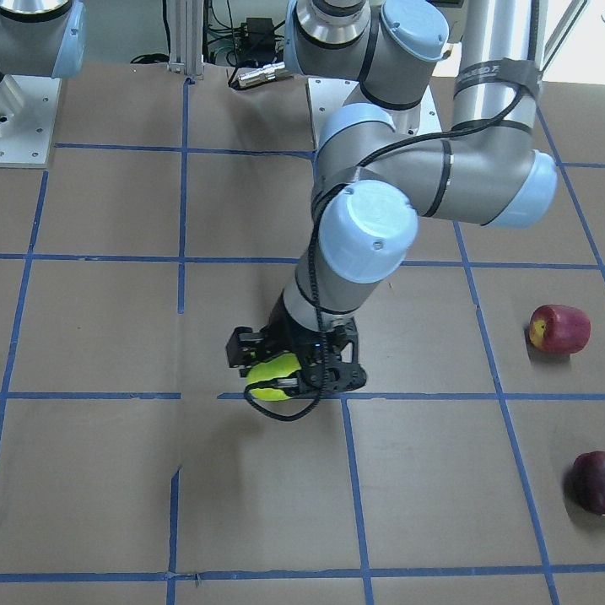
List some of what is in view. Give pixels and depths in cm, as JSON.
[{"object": "aluminium frame post", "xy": [185, 17], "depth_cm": 109.0}]
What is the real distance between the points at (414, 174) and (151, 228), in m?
0.544
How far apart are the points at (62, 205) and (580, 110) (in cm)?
105.1
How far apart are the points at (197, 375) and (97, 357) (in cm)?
15.1
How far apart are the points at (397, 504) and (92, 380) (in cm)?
46.1
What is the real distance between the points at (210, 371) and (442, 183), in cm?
44.8
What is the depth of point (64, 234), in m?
0.987
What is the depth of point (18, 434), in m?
0.815
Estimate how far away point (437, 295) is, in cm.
95.6
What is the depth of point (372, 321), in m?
0.934
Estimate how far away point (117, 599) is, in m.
0.716
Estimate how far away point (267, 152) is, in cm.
109.4
